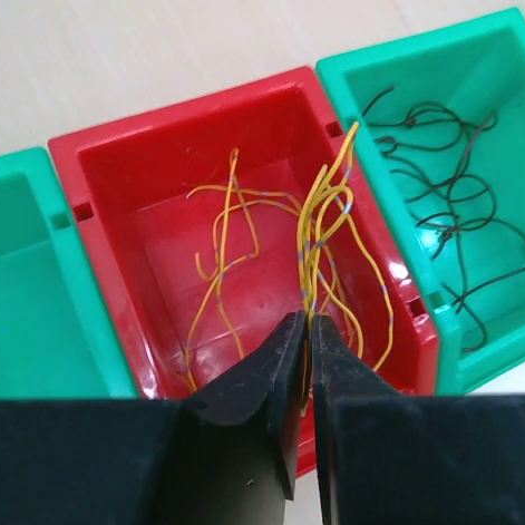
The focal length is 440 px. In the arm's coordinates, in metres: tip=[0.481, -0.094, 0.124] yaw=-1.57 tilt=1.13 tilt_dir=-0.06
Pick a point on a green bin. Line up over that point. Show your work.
Green bin: pixel (484, 67)
Where the gripper would land: (290, 344)
Gap right in the image ≈ 0.102 m
Gap up in the image ≈ 0.150 m
Image right, in the arm's axes = (cos(yaw), sin(yaw)) = (cos(-1.57), sin(-1.57)) = (0.001, -1.000)
Image up, in the arm's axes = (-sin(yaw), cos(yaw)) = (1.000, 0.001)
Move = gap right × image right + gap up × image up = 0.102 × (0.001, -1.000) + 0.150 × (1.000, 0.001) = (0.150, -0.102) m
Goal = tip + move = (0.481, -0.094) + (0.150, -0.102) = (0.631, -0.196) m
Length of the move = √(0.150² + (-0.102)²) = 0.181 m
Lined up before moving (within 0.02 m)? 0.181 ≥ 0.02, so no
